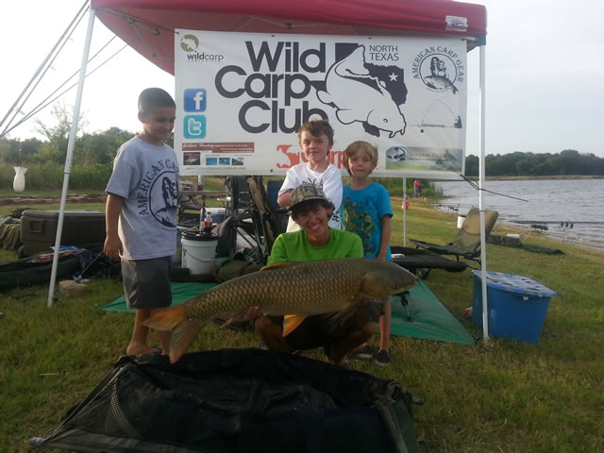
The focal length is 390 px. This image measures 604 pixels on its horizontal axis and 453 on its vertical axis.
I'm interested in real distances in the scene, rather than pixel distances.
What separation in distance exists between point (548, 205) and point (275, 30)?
38508 mm

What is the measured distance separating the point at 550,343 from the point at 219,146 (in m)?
3.78

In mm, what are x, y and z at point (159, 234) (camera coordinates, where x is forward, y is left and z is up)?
(2846, 1047, -59)

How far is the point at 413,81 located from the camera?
4.01 meters

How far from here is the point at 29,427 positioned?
87.5 inches

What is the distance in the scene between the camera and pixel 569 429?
2367 millimetres

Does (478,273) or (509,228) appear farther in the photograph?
(509,228)

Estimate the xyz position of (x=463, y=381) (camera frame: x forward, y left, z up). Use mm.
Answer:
(2891, -1212, -1163)

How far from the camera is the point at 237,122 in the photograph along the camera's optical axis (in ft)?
13.3

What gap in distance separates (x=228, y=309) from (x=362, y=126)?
2658 mm

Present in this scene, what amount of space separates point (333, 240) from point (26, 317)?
3.12 m

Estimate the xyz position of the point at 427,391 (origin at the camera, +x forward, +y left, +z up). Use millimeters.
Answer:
(2752, -892, -1174)

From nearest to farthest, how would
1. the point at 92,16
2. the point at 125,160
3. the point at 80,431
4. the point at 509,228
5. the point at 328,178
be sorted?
the point at 80,431
the point at 125,160
the point at 328,178
the point at 92,16
the point at 509,228

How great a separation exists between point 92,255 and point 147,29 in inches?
122

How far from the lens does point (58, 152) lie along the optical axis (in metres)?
34.8

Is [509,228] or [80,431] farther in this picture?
[509,228]

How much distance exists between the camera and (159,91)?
2.71 meters

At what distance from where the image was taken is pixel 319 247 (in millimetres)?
2703

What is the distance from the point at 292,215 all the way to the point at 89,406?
1559mm

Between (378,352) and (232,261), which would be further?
(232,261)

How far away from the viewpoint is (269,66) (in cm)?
401

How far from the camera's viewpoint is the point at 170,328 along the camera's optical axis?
2.16 m

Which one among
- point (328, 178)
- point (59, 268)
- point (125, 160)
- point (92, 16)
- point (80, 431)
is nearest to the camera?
point (80, 431)
